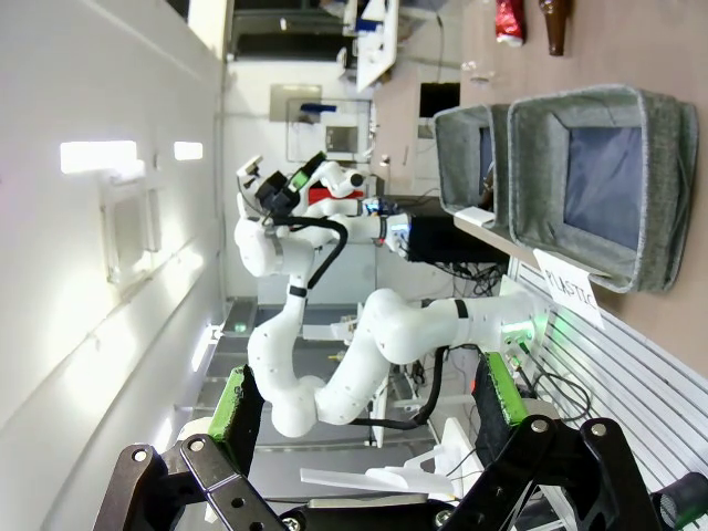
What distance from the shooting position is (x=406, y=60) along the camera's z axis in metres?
2.04

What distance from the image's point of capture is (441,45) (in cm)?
222.5

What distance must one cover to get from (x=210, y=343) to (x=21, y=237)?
12.193 feet

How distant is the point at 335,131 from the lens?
222.54 inches

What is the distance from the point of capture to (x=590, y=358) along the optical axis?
694 millimetres

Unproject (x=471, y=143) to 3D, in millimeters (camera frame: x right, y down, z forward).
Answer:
(272, -303, 879)

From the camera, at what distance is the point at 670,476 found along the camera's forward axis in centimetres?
43.7

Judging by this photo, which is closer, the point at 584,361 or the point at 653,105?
the point at 653,105

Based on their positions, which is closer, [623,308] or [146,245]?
[623,308]

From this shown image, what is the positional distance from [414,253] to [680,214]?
5.190 feet

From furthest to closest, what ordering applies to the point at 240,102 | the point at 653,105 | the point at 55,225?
the point at 240,102 → the point at 55,225 → the point at 653,105

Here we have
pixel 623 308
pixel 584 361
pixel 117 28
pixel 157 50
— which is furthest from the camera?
pixel 157 50

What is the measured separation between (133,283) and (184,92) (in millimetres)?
2242

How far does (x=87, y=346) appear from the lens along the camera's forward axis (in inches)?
84.09

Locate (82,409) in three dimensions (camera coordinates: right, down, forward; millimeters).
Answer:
(-1681, 842, 1995)

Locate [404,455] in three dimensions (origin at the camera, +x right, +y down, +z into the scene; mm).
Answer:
(498, 1814, 3739)

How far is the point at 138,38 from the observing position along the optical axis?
8.254 feet

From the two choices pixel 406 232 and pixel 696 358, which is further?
pixel 406 232

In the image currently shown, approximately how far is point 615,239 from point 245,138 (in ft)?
18.81

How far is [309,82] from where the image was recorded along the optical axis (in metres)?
5.35

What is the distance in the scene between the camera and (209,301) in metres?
5.13

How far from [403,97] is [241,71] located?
4.08 metres

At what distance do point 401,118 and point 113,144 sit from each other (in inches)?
78.67
